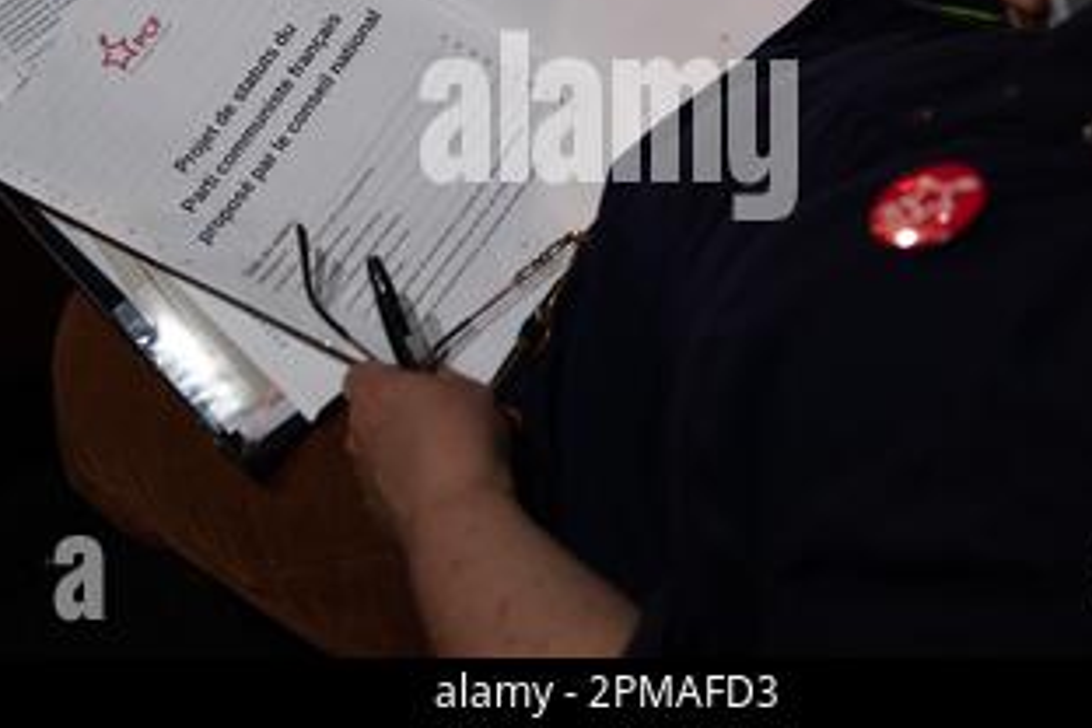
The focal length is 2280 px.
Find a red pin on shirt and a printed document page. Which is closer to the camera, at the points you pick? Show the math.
Red pin on shirt: pixel (929, 208), depth ≈ 94.5 cm
Printed document page: pixel (267, 127), depth ≈ 108.2 cm
Compare the depths: 94.5 < 108.2
Closer: red pin on shirt
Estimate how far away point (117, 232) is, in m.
1.059
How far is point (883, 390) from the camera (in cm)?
91.6
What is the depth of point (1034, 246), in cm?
93.1
